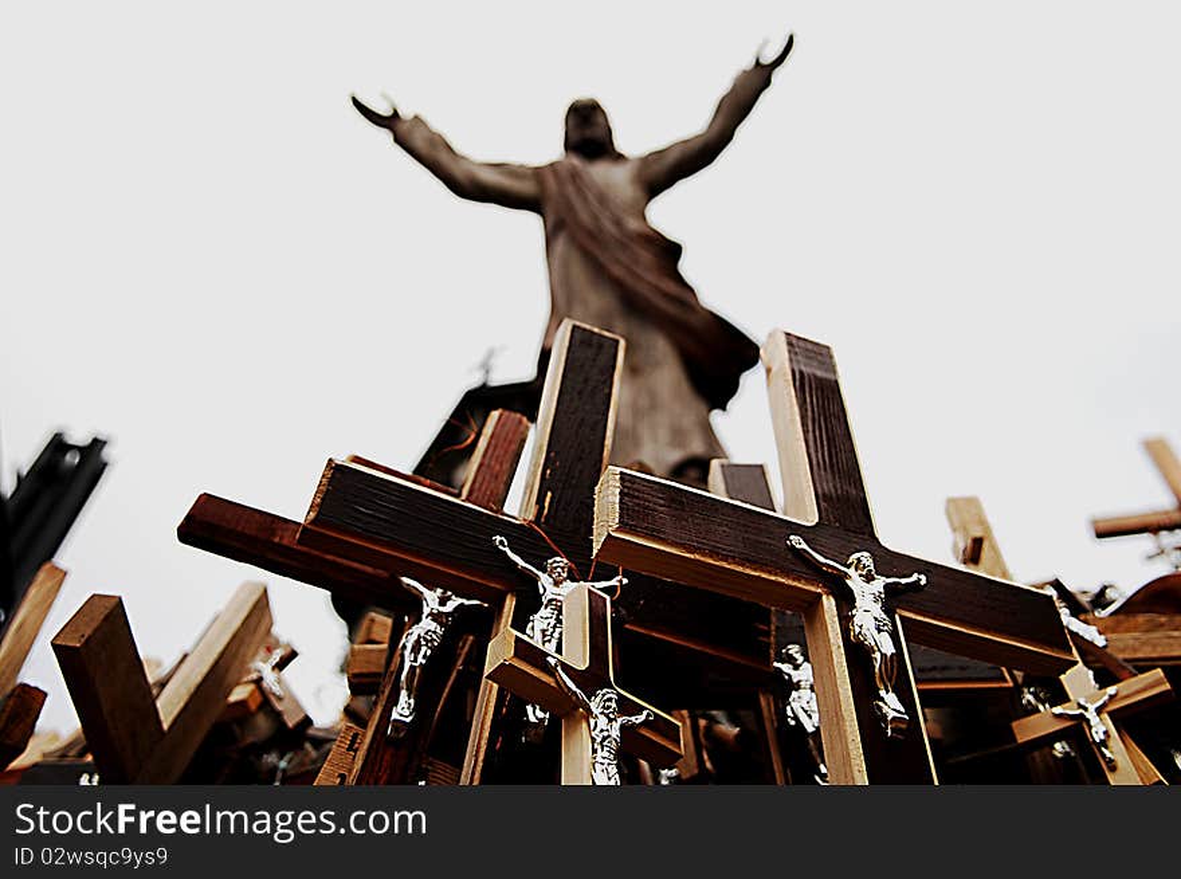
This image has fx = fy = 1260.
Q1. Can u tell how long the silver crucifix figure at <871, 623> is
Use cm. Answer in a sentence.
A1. The estimate for the length of the silver crucifix figure at <871, 623> is 8.3 cm.

